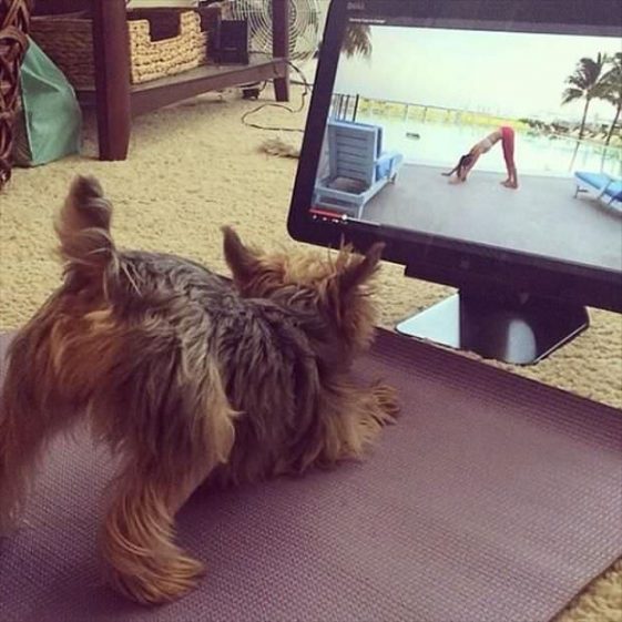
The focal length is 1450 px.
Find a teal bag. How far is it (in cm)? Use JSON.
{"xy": [46, 112], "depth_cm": 275.0}
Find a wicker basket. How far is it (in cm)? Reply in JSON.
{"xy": [146, 44], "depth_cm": 294.0}
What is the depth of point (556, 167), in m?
1.865
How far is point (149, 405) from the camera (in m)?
1.431
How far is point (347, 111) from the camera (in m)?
1.976
